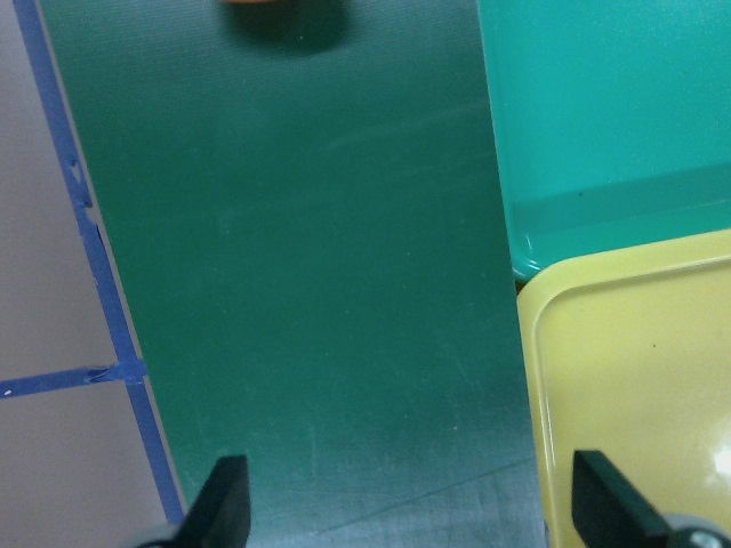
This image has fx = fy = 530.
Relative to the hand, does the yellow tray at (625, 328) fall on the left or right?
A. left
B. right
B. right
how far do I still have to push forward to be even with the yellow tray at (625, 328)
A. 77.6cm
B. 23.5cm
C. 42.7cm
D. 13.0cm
D. 13.0cm
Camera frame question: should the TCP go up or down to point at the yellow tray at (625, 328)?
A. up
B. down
A. up
